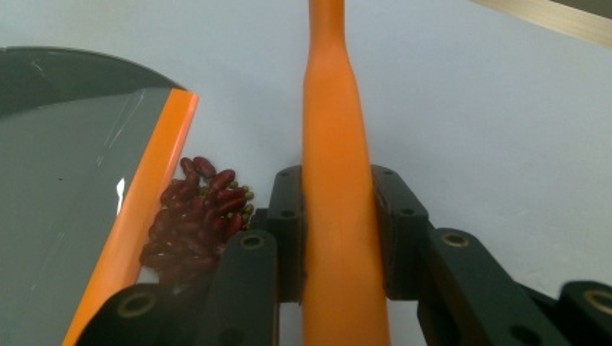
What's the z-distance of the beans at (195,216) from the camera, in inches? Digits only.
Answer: 5.9
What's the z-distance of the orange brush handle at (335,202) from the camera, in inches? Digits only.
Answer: 3.6
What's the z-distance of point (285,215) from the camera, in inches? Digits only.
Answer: 3.2
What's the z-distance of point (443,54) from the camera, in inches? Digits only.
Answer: 9.5
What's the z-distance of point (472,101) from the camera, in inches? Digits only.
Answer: 8.5
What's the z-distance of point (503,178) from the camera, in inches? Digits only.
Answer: 7.1
